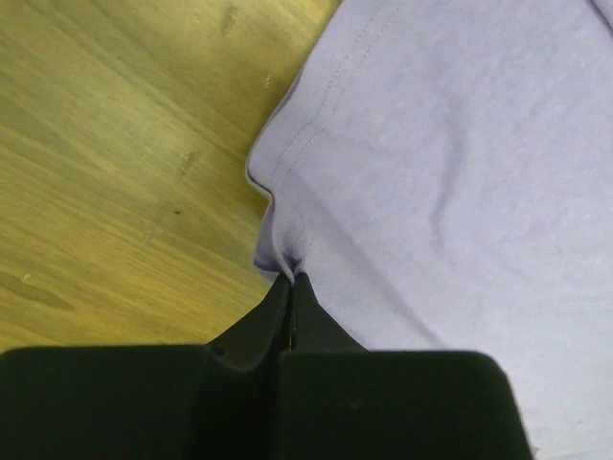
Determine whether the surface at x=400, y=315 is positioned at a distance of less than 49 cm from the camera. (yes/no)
yes

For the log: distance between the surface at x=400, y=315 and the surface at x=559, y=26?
16.4 cm

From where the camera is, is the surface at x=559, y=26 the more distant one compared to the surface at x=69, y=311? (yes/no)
no

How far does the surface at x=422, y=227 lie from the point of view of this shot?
19.8 cm

